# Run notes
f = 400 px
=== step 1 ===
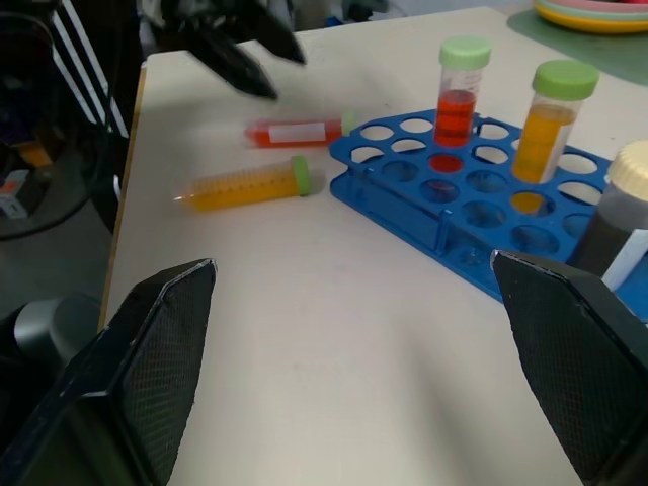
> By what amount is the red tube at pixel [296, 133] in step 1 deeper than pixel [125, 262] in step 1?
Roughly 7.1 cm
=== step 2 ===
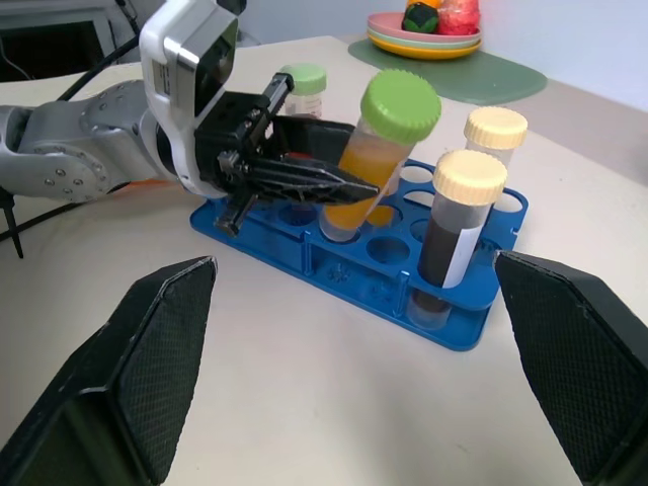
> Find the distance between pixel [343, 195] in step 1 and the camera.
Roughly 34.0 cm
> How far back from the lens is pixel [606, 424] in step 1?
Roughly 6.2 cm
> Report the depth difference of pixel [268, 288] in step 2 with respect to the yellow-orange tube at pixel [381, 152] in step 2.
Roughly 8.7 cm
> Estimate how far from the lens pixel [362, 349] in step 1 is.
Roughly 24.2 cm
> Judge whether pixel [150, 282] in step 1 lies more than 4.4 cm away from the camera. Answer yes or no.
Yes
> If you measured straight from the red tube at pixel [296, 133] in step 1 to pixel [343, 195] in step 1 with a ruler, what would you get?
Roughly 8.8 cm
